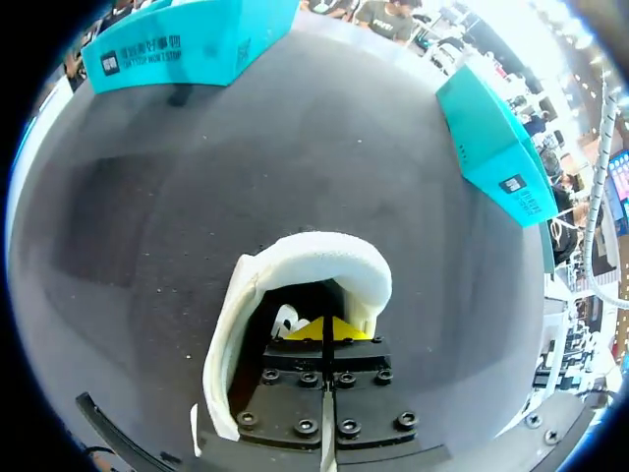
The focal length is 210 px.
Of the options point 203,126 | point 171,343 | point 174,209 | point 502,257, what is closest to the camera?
point 171,343

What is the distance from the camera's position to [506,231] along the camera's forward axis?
347 millimetres

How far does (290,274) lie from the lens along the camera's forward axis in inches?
3.46

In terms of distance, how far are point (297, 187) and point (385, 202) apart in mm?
103

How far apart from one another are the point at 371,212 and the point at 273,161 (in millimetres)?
117

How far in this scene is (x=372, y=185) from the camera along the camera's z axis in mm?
230

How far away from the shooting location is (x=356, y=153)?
9.22 inches

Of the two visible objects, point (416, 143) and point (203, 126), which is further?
point (416, 143)

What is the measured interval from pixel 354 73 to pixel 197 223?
367mm

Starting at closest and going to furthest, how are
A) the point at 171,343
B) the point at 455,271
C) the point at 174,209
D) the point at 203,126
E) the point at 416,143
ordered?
1. the point at 171,343
2. the point at 174,209
3. the point at 203,126
4. the point at 455,271
5. the point at 416,143

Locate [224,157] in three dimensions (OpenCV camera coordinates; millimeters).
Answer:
(-106, -86, 179)

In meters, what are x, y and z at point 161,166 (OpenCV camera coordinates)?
(-0.175, -0.079, 0.153)

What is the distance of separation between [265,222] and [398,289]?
15.1cm

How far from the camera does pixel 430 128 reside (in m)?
0.318

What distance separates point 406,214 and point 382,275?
0.542ft

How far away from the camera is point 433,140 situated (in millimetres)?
308

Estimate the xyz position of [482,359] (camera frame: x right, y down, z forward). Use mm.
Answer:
(263, 202, 239)

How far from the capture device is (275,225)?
7.18 inches

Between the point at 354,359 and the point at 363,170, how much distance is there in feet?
0.683

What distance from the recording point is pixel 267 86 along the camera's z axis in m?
0.219

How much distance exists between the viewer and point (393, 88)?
31.7 centimetres

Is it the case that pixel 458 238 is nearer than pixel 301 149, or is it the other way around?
pixel 301 149

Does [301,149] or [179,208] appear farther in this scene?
[301,149]
